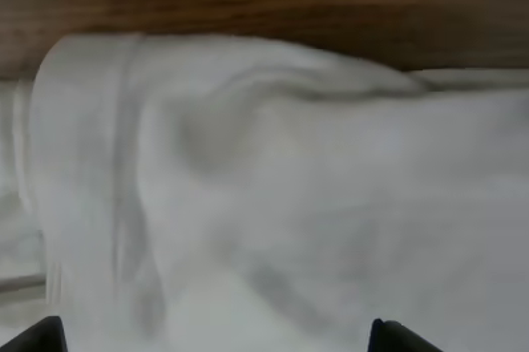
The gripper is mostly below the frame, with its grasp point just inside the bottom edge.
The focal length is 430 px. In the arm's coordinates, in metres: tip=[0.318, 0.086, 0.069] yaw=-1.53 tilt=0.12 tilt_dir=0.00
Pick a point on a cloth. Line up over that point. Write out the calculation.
Cloth: pixel (274, 193)
Going straight down, the gripper lands at: (227, 217)
Gap right in the picture ≈ 0.017 m
Gap up in the picture ≈ 0.010 m
Picture right, in the arm's axes = (cos(yaw), sin(yaw)) = (cos(-1.53), sin(-1.53)) = (0.041, -0.999)
Picture up, in the arm's axes = (-sin(yaw), cos(yaw)) = (0.999, 0.041)
Move = gap right × picture right + gap up × picture up = 0.017 × (0.041, -0.999) + 0.010 × (0.999, 0.041) = (0.011, -0.017) m
Goal = tip + move = (0.318, 0.086) + (0.011, -0.017) = (0.329, 0.069) m
Distance to move = √(0.011² + (-0.017)²) = 0.02025 m
Already lined up (within 0.02 m)? 0.02025 ≥ 0.02, so no
